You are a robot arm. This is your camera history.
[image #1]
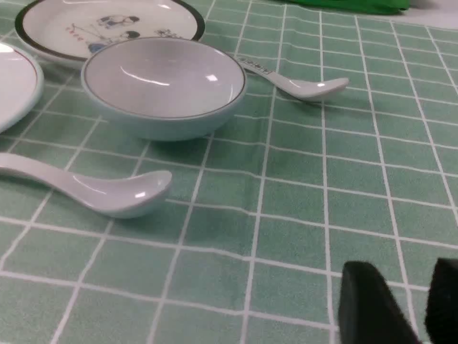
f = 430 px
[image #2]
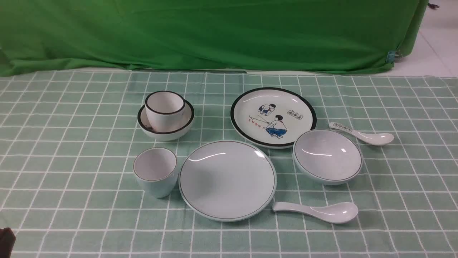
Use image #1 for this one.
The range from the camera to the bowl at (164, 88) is 15.8 inches.
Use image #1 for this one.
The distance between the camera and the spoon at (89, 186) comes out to 12.0 inches.
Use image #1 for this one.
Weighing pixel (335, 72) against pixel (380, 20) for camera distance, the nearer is pixel (335, 72).
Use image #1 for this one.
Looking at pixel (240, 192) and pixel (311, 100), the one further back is pixel (311, 100).
